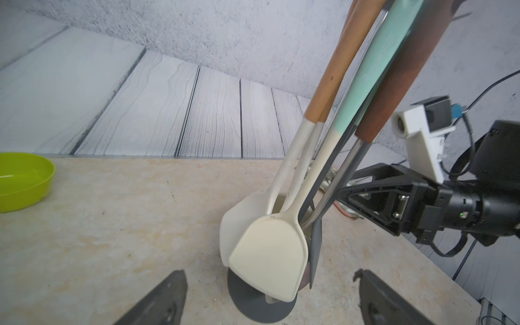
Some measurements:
The mint-green handle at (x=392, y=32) lies roughly 187mm from the fingertips.
